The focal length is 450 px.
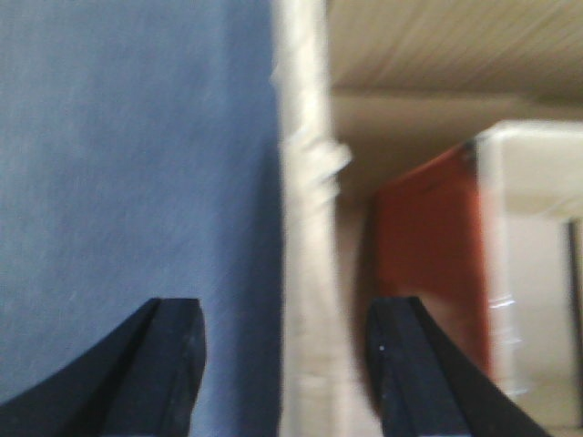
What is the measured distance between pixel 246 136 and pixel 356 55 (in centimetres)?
9.3

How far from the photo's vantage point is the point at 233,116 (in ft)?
1.02

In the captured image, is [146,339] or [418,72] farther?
[418,72]

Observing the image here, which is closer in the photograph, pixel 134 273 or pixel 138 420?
pixel 138 420

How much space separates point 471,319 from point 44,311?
0.790 feet

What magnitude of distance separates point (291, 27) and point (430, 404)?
11.1 cm

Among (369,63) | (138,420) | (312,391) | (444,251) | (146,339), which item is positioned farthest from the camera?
(369,63)

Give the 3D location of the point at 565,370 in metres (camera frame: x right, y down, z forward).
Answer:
(0.174, 0.105, 0.279)

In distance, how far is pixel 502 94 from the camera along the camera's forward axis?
0.30m

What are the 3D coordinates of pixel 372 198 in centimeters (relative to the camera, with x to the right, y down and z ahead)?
(5.8, -0.1, 28.6)

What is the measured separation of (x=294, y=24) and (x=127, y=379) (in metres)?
0.11

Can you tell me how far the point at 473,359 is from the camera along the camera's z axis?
0.557ft

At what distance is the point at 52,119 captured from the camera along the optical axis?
29.9cm

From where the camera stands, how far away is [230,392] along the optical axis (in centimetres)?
27.3

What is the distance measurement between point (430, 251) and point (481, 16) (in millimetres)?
111

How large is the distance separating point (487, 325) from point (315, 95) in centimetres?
10.1

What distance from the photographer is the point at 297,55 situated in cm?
14.1

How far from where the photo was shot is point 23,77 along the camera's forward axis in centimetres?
30.2

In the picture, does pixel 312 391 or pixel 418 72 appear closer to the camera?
pixel 312 391

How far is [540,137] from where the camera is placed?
0.615 ft

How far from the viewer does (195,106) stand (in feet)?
1.02

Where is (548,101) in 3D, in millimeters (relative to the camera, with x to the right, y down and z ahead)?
(182, -66, 308)

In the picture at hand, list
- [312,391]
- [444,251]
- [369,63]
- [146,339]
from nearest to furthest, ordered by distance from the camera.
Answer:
[146,339] → [312,391] → [444,251] → [369,63]
